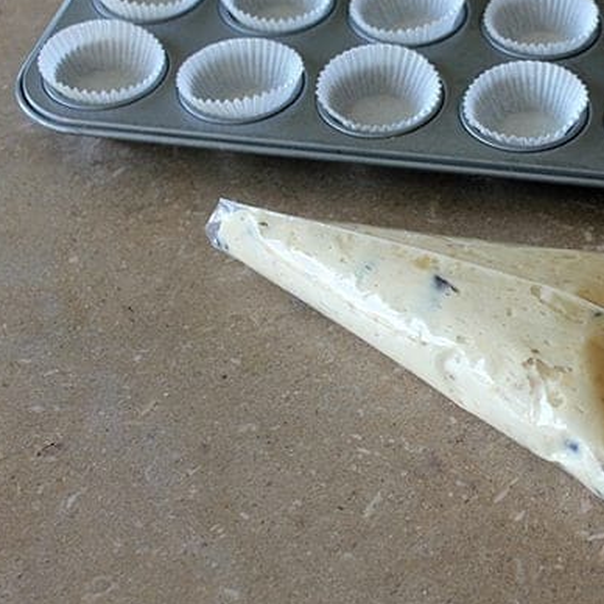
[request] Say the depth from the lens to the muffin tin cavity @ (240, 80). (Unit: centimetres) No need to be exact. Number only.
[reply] 69
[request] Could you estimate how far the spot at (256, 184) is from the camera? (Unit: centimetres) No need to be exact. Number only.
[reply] 66
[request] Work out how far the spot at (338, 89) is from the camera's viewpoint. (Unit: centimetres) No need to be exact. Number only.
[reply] 67
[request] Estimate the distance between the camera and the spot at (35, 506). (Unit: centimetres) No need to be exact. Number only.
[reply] 57
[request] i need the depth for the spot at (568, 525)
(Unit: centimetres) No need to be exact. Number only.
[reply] 56
